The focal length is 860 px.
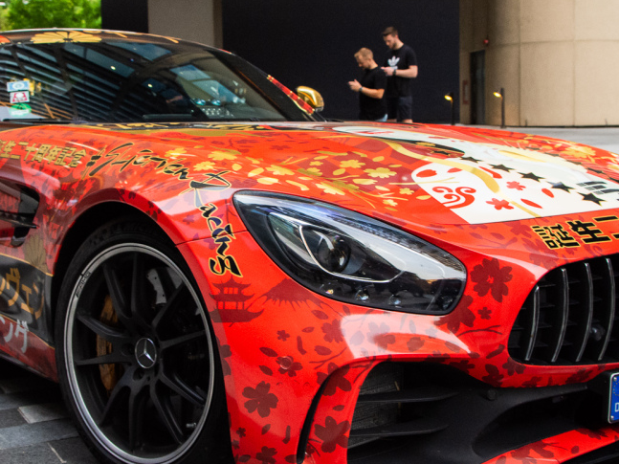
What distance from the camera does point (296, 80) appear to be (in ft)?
105

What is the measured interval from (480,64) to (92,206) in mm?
24516

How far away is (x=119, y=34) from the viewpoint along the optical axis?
11.6 ft

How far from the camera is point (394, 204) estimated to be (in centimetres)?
198

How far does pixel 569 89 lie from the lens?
2272cm

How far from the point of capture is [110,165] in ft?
7.45

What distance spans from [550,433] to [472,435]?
0.22m

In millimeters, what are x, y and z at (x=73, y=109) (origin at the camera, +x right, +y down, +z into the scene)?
(-849, -440, 3020)

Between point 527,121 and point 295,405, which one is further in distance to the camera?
point 527,121

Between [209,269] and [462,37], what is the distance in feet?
85.3

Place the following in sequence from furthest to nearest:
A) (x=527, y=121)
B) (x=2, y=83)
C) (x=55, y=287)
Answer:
1. (x=527, y=121)
2. (x=2, y=83)
3. (x=55, y=287)

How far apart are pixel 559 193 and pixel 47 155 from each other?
4.83 feet

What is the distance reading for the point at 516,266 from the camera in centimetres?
189

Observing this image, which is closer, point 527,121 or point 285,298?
point 285,298

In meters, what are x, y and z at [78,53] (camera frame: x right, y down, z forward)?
(-0.90, -0.70, 3.27)

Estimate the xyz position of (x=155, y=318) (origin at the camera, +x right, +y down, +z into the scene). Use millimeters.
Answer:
(-393, 219, 2177)

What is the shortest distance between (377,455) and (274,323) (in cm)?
38

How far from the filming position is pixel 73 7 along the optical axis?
5062cm

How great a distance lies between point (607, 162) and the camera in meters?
2.72

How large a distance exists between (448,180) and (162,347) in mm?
830

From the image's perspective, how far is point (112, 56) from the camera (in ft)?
10.8

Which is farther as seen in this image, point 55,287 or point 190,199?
point 55,287

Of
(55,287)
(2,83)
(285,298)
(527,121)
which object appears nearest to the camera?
(285,298)
